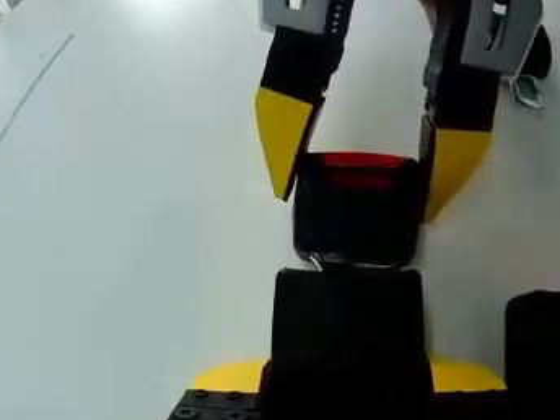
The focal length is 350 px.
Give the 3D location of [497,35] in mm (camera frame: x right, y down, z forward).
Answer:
(71, -60, 88)

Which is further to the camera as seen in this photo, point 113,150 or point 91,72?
point 91,72

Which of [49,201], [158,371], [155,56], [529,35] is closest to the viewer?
[529,35]

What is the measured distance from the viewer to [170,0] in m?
0.285

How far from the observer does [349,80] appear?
0.186m

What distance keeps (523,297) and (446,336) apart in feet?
0.111

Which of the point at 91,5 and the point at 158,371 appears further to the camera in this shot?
the point at 91,5

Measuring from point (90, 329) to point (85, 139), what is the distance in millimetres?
127

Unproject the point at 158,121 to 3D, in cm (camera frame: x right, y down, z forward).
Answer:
(-7.5, -5.2, 19.6)

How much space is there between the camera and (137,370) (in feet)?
0.423

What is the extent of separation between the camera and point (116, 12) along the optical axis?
0.305 meters

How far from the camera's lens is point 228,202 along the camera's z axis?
160 mm

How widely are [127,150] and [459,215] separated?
0.597 feet

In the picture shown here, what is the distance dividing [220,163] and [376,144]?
0.258 ft

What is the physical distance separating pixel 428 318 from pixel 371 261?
33 millimetres

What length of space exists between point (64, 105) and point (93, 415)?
8.87 inches

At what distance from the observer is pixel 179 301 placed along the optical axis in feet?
0.465

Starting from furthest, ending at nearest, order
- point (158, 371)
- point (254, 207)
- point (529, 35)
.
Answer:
1. point (254, 207)
2. point (158, 371)
3. point (529, 35)

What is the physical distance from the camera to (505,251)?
125 mm

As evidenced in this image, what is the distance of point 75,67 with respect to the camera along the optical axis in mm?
259

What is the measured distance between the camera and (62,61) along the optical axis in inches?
10.88

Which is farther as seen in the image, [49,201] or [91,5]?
[91,5]

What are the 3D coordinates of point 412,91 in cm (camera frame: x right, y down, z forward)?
(7.3, -6.6, 17.4)
